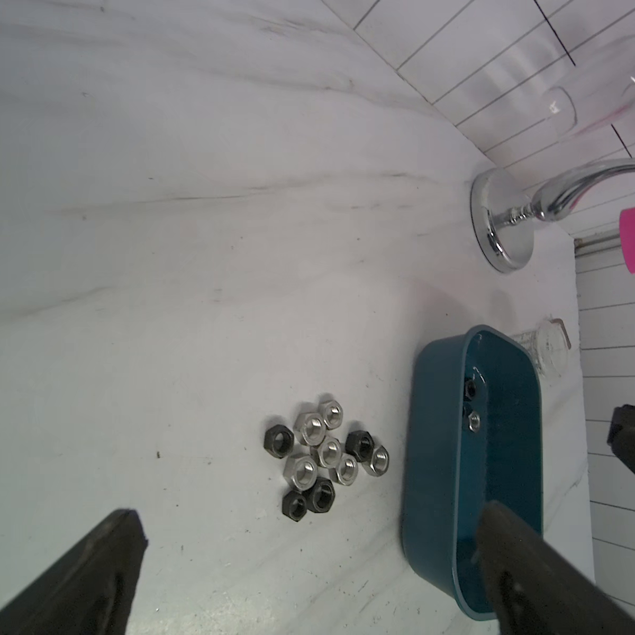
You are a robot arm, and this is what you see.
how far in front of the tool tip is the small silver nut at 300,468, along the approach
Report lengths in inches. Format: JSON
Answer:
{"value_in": 5.8}
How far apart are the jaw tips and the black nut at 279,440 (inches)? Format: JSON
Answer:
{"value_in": 7.8}
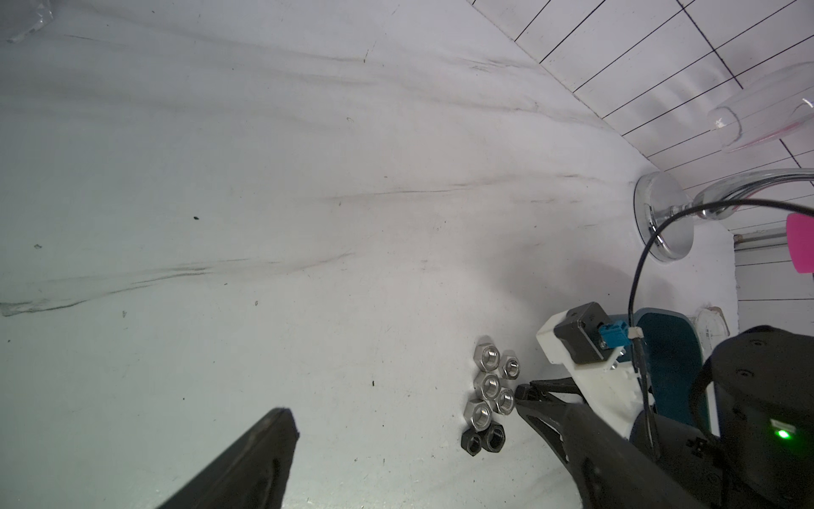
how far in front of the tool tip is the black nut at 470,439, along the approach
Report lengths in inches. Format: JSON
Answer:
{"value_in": 4.1}
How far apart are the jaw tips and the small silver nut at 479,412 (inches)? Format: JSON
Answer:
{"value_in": 8.7}
